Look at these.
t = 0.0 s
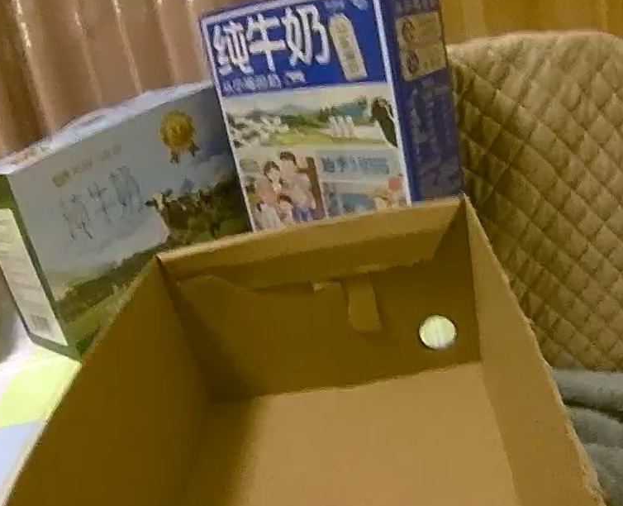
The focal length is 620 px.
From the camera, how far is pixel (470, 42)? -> 63.3 centimeters
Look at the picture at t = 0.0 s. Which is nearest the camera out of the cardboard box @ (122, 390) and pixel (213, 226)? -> The cardboard box @ (122, 390)
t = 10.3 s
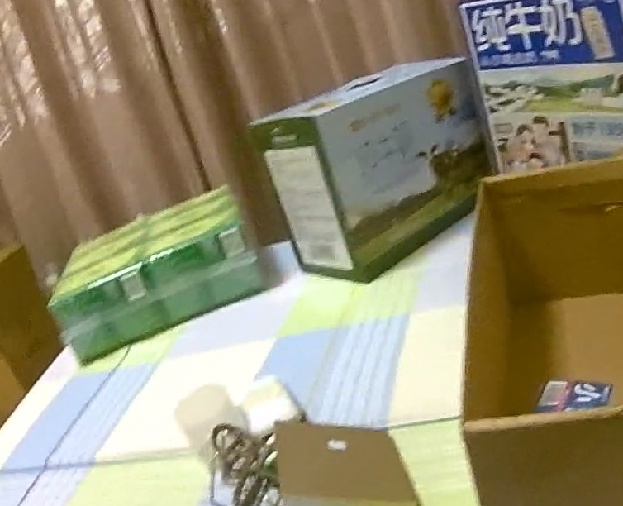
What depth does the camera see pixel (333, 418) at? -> 49.1 centimeters
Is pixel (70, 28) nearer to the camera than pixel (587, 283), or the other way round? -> Pixel (587, 283)
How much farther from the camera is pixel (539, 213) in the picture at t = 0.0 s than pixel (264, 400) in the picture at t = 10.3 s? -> 16.2 centimeters
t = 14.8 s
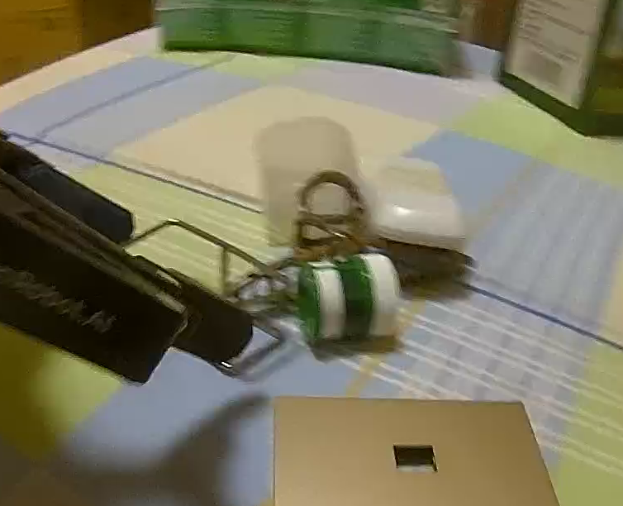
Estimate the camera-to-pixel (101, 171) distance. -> 34.5 centimeters
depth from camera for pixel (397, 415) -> 16.1 centimeters
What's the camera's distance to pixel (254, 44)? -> 53.9 centimeters
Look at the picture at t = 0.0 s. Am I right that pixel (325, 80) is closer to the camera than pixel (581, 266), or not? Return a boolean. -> True
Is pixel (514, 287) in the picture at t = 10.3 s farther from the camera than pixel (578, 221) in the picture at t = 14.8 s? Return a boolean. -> True
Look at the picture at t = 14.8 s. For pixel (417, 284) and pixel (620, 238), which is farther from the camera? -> Pixel (620, 238)
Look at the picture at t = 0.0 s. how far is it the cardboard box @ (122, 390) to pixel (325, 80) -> 33.6 centimeters
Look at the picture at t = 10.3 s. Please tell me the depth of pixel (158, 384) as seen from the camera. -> 64.7 centimeters
